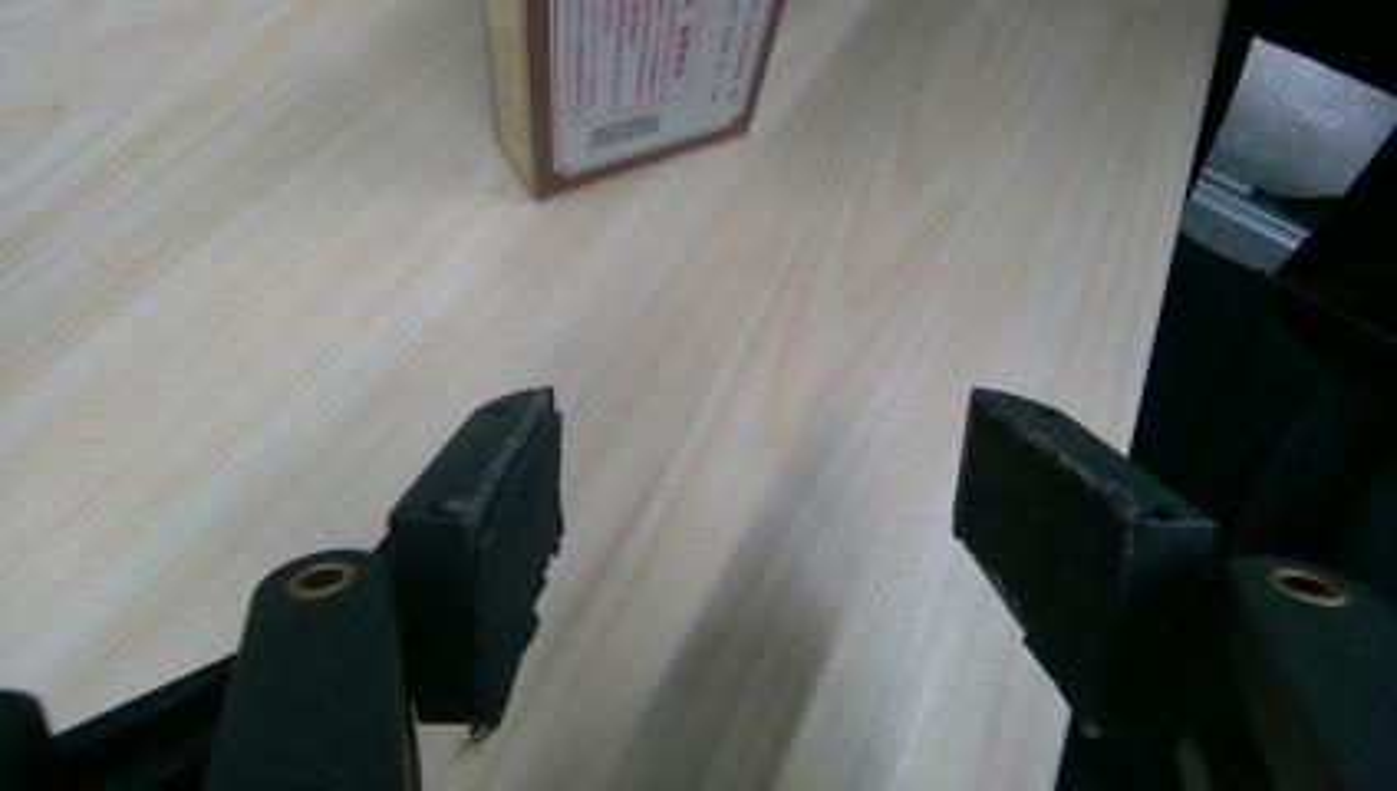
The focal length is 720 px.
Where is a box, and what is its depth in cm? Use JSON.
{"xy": [624, 74], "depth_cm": 14.7}
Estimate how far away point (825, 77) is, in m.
0.198
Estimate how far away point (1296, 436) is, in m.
0.244
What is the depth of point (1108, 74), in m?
0.220
